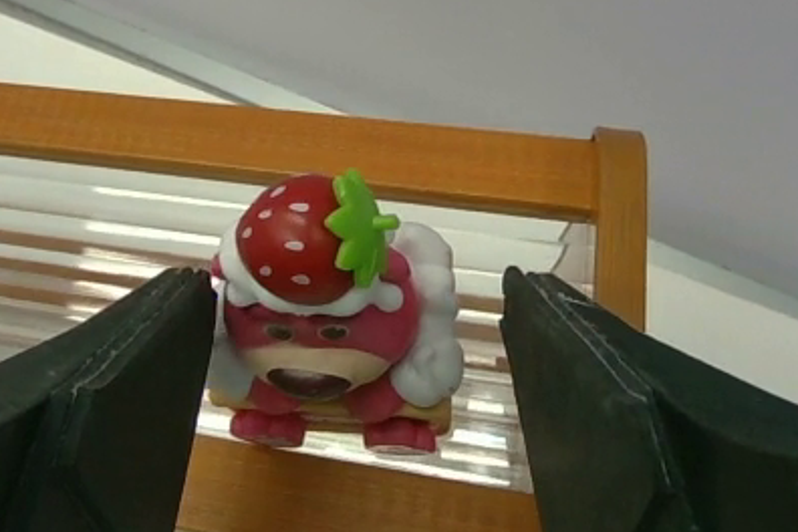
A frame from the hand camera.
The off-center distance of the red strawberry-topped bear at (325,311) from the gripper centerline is 0.1 inches to the left.
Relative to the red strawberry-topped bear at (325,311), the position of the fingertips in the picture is higher.
